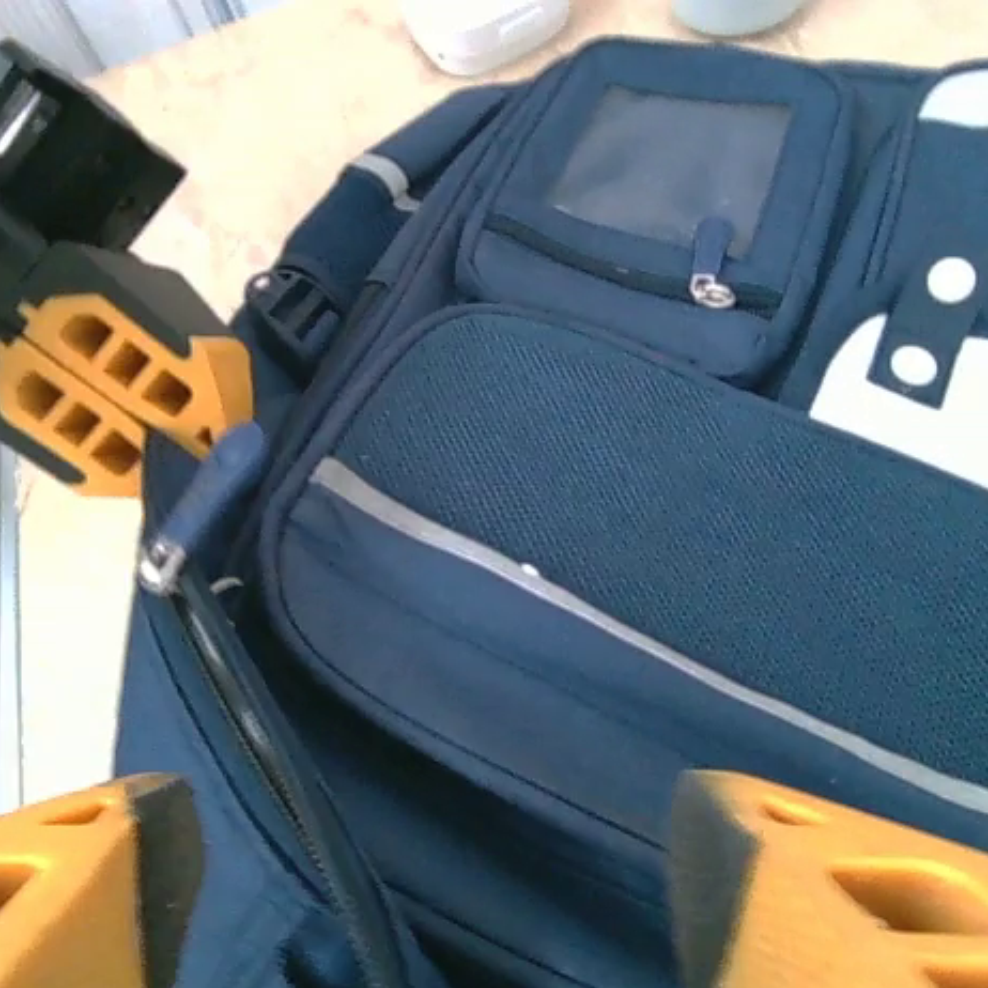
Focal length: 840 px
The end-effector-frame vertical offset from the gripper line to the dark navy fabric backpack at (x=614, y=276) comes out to 15 millimetres up.
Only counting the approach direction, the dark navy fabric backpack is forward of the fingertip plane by 247 millimetres.
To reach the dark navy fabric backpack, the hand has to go right.
